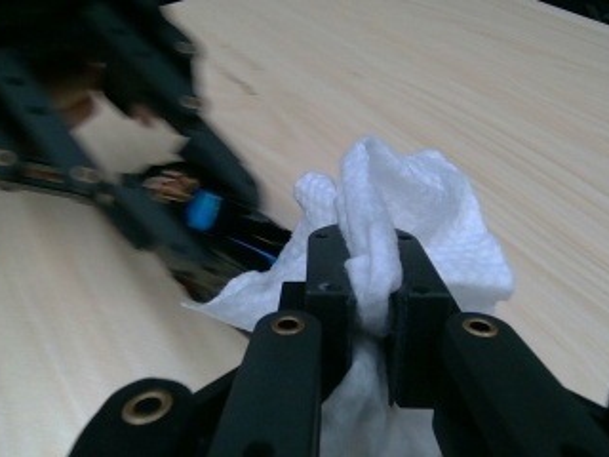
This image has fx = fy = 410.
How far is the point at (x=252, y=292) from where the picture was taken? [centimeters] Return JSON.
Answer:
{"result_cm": 11.3}
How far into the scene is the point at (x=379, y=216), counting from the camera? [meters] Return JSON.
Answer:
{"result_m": 0.092}
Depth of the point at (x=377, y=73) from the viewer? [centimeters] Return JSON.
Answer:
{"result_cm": 33.1}
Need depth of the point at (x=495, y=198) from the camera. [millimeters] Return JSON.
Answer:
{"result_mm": 236}
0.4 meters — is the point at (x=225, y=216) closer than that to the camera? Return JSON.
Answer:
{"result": true}
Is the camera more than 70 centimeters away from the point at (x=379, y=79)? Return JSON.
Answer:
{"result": false}
